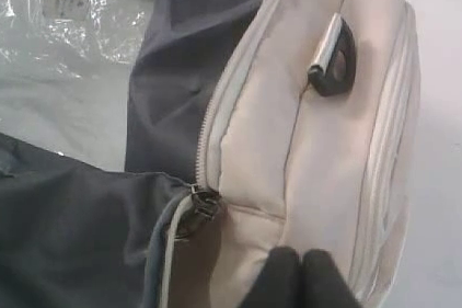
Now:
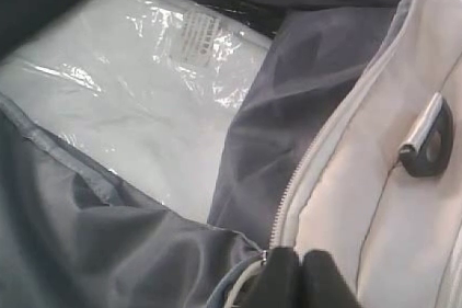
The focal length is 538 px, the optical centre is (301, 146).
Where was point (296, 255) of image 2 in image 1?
on the gripper
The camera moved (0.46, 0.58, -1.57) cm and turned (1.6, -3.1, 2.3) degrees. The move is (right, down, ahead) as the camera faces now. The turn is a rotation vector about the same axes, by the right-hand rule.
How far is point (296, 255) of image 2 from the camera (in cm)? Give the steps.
In image 1: it moves with the camera, so can't triangulate
Depth ≈ 11.1 cm
